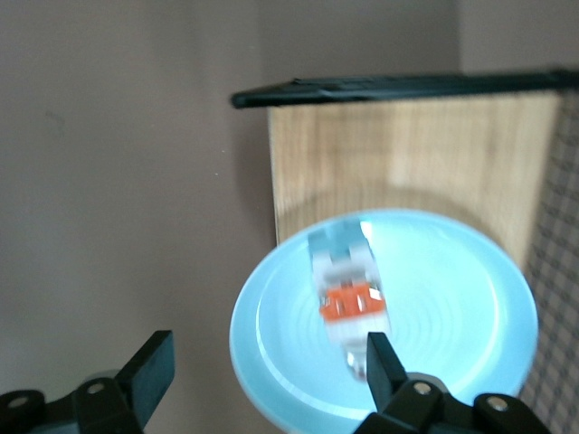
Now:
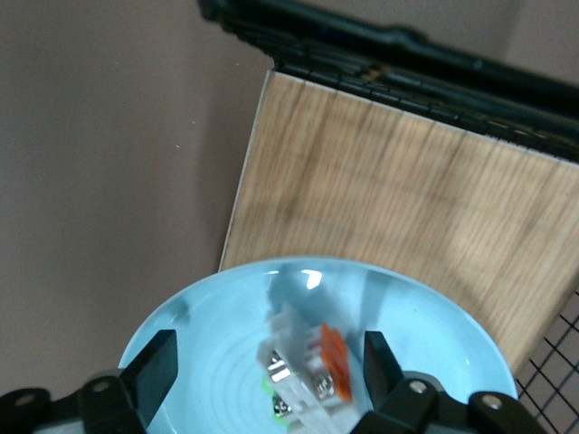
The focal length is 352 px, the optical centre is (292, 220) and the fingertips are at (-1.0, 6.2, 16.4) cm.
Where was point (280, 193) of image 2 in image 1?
[303, 182]
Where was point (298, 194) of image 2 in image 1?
[316, 179]
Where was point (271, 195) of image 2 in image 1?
[298, 186]
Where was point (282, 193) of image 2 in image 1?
[304, 181]
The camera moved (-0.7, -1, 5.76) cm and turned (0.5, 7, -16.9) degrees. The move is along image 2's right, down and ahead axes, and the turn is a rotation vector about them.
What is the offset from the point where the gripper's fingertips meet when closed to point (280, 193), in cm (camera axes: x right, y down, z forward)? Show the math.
Same point in image 1: (303, 182)
Lens distortion: small
Corrected for the turn = (303, 182) rotated by (-0.5, -7, 16.9) degrees = (271, 184)
Parallax in x = 271 - 280 = -9 px, too small to triangulate
Depth ≈ 14.9 cm
Right of the camera = (x - centre x) × depth / focal length = (280 - 292) × 14.9 / 352 = -0.5 cm
Down from the camera = (y - centre y) × depth / focal length = (193 - 220) × 14.9 / 352 = -1.1 cm
Offset = (right, down, depth) - fingertips = (-0.5, -1.1, 14.9) - (-1.0, 6.2, 16.4) = (0.5, -7.3, -1.5) cm
Between the fingers? no
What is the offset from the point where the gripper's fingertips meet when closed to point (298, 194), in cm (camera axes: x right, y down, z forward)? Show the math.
Same point in image 1: (316, 179)
Lens distortion: small
Corrected for the turn = (316, 179) rotated by (-0.5, -7, 16.9) degrees = (284, 185)
Parallax in x = 284 - 298 = -14 px
Pixels from centre = 284 - 292 = -8 px
Depth = (focal length × move right - pixels from centre × move ahead) / parallax = (352 × (-0.7) - (-8) × 5.76) / (-14) = (-246.4 - (-46.08)) / (-14) = -200.32 / (-14) = 14.3 cm
Right of the camera = (x - centre x) × depth / focal length = (298 - 292) × 14.3 / 352 = 0.2 cm
Down from the camera = (y - centre y) × depth / focal length = (194 - 220) × 14.3 / 352 = -1.1 cm
Offset = (right, down, depth) - fingertips = (0.2, -1.1, 14.3) - (-1.0, 6.2, 16.4) = (1.2, -7.3, -2.1) cm
Between the fingers? no
